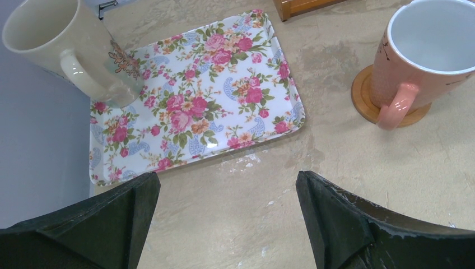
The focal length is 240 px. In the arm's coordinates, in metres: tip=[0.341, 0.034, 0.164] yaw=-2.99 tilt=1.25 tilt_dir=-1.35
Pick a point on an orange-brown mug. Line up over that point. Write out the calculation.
Orange-brown mug: pixel (419, 47)
Going straight down, the gripper lands at: (259, 207)
Offset right in the image ≈ 0.181 m
Offset up in the image ≈ 0.147 m
Image right, in the arm's axes = (cos(yaw), sin(yaw)) = (cos(-2.99), sin(-2.99)) = (-0.989, -0.151)
Image up, in the arm's axes = (-sin(yaw), cos(yaw)) = (0.151, -0.989)
Move = offset right · image right + offset up · image up = 0.181 · (-0.989, -0.151) + 0.147 · (0.151, -0.989) = (-0.157, -0.173) m
Target = tip + move = (0.341, 0.034) + (-0.157, -0.173) = (0.184, -0.139) m
Distance to move = √((-0.157)² + (-0.173)²) = 0.234 m
Already lined up (within 0.02 m)? 0.234 ≥ 0.02, so no
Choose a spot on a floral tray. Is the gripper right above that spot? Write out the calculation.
Floral tray: pixel (218, 103)
Going straight down, the gripper lands at: (259, 207)
Offset right in the image ≈ -0.051 m
Offset up in the image ≈ 0.140 m
Image right, in the arm's axes = (cos(yaw), sin(yaw)) = (cos(-2.99), sin(-2.99)) = (-0.989, -0.151)
Image up, in the arm's axes = (-sin(yaw), cos(yaw)) = (0.151, -0.989)
Move = offset right · image right + offset up · image up = -0.051 · (-0.989, -0.151) + 0.140 · (0.151, -0.989) = (0.072, -0.131) m
Target = tip + move = (0.341, 0.034) + (0.072, -0.131) = (0.413, -0.097) m
Distance to move = √(0.072² + (-0.131)²) = 0.149 m
Lined up (within 0.02 m)? 0.149 ≥ 0.02, so no
